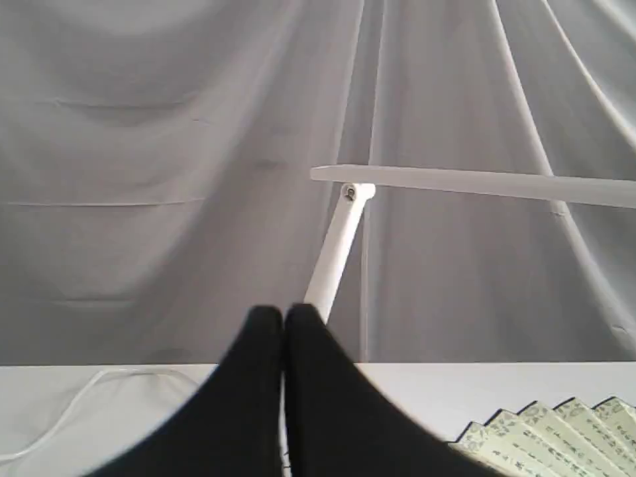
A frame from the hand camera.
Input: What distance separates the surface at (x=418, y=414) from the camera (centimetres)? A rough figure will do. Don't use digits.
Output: Seventy-five centimetres.
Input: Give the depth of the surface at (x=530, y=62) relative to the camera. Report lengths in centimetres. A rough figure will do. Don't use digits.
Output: One hundred fifty-five centimetres.
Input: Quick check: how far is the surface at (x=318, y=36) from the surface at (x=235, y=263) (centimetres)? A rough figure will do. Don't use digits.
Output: Sixty centimetres.
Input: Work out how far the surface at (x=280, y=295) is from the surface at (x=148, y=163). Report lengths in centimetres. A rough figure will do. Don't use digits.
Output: Forty-seven centimetres.
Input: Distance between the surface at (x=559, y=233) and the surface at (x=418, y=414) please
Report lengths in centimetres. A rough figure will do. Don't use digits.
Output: One hundred ten centimetres.
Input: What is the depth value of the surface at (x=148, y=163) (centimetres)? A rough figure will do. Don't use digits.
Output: One hundred forty-three centimetres.
